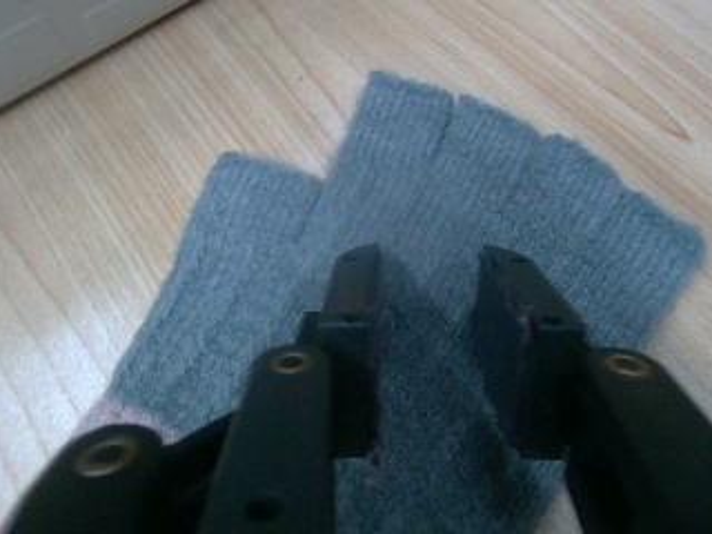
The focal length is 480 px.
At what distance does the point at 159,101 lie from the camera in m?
0.142

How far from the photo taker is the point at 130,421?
9.7cm

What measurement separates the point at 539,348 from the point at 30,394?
11.3 cm

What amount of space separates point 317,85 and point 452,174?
58mm

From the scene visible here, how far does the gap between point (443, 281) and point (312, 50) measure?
3.48 inches

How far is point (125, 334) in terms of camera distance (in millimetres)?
118

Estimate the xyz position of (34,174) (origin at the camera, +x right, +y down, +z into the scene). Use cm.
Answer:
(-8.7, -2.5, 13.5)

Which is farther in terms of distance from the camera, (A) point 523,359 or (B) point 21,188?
(B) point 21,188

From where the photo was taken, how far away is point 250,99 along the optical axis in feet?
0.460

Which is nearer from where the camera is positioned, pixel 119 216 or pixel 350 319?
pixel 350 319

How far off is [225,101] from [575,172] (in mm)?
97

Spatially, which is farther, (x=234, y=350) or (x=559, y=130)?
(x=559, y=130)

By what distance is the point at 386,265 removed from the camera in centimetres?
10.0

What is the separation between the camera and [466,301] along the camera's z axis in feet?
0.315

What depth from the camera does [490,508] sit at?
3.20 inches

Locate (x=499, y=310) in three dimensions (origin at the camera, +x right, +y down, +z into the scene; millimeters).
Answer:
(25, 7, 82)

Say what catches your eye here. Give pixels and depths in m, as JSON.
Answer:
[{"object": "glove", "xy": [535, 188], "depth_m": 0.102}]

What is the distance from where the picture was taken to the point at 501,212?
3.99 inches
